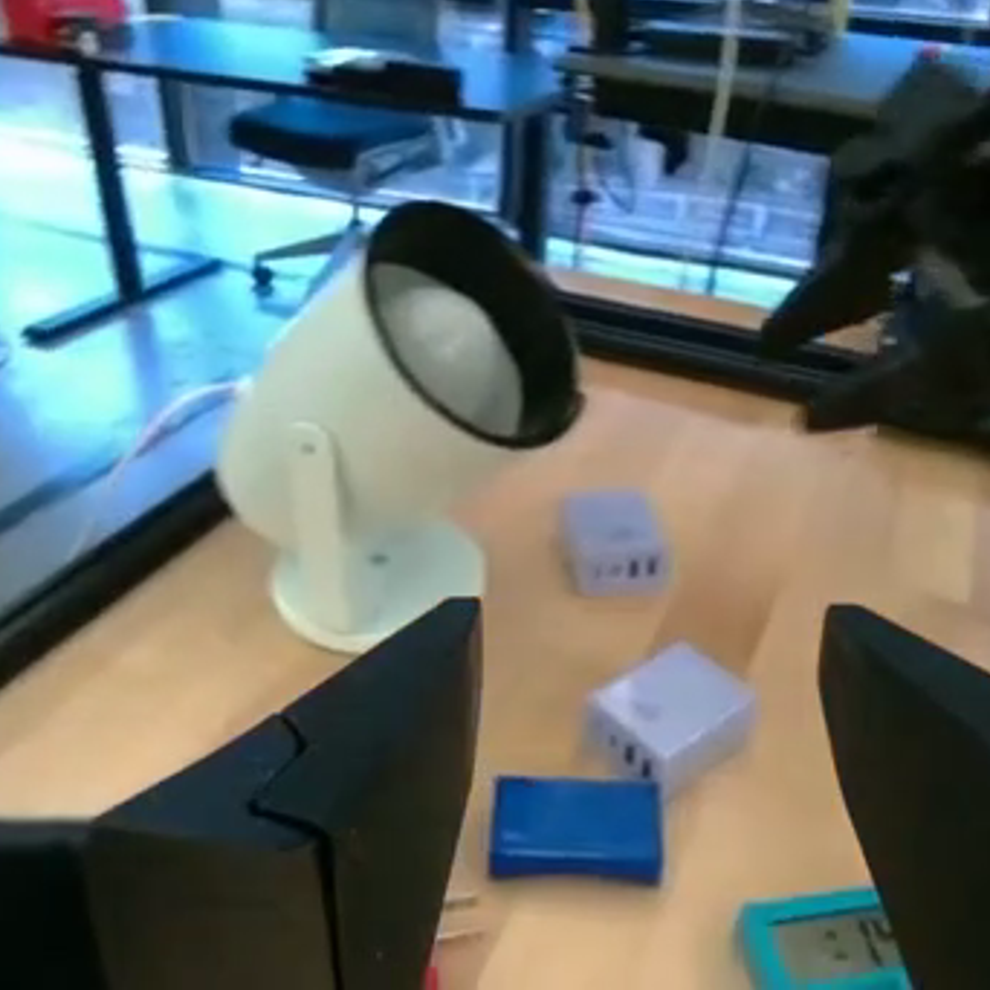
Input: What is the current distance between the fingertips and the blue block at x=574, y=826? I need it in inches. Reply in plain English.
Output: The blue block at x=574, y=826 is 9.8in away.
